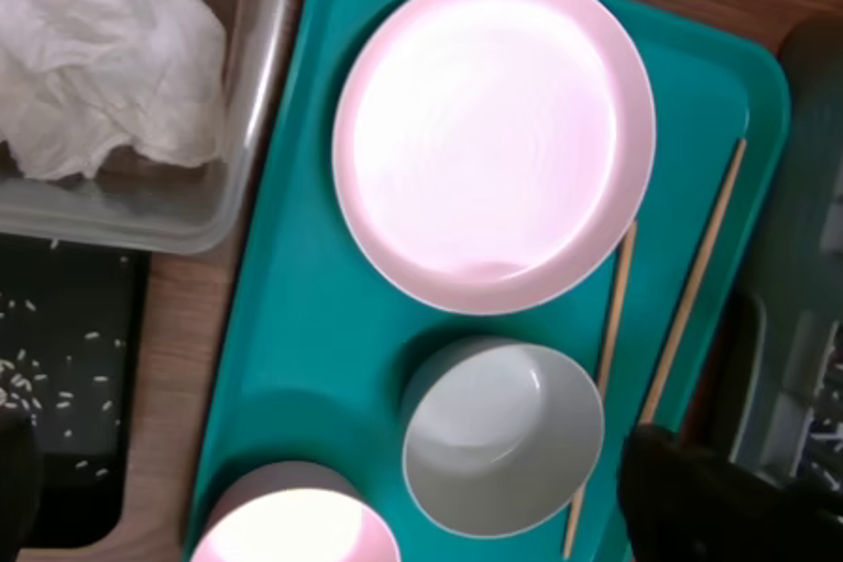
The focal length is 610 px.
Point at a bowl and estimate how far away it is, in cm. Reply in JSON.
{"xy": [501, 401], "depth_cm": 37.3}
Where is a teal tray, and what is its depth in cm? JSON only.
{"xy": [328, 341], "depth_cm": 35.7}
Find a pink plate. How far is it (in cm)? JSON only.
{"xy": [495, 135], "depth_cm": 34.3}
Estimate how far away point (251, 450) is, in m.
0.364
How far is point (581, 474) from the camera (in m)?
0.364
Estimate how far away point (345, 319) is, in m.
0.356
